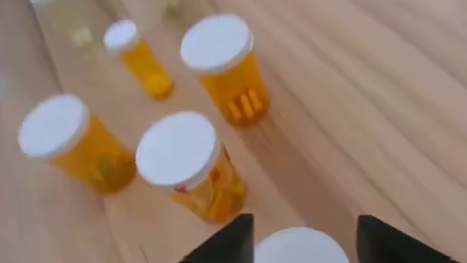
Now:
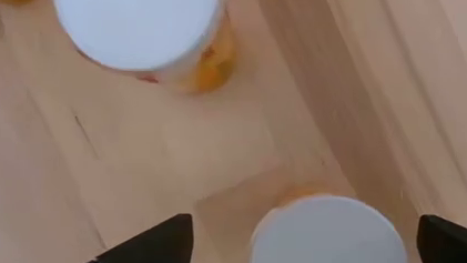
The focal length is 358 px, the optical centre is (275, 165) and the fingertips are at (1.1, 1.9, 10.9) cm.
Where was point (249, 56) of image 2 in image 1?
[254, 193]
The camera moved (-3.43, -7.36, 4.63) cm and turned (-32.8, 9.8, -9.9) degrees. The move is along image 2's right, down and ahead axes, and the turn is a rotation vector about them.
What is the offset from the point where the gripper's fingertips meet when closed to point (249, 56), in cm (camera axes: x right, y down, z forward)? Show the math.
Match in image 1: (254, 193)
Lens distortion: small
Without the rotation = (254, 193) rotated by (32.8, -9.8, 9.9) degrees = (197, -41)
Disparity in y = -41 − 56 = -97 px
Pixels from centre = -41 − 165 = -206 px
Depth = (focal length × move down − pixels from centre × move ahead) ÷ disparity = (358 × (-7.36) − (-206) × 4.63) ÷ (-97) = (-2634.88 − (-953.78)) ÷ (-97) = -1681.1 ÷ (-97) = 17.3 cm
Right of the camera = (x − centre x) × depth ÷ focal length = (249 − 275) × 17.3 ÷ 358 = -1.3 cm
Down from the camera = (y − centre y) × depth ÷ focal length = (56 − 165) × 17.3 ÷ 358 = -5.3 cm
From the fingertips = (right, down, depth) − fingertips = (-1.3, -5.3, 17.3) − (1.1, 1.9, 10.9) = (-2.4, -7.2, 6.4) cm
Would closing now pinch that exact spot? no
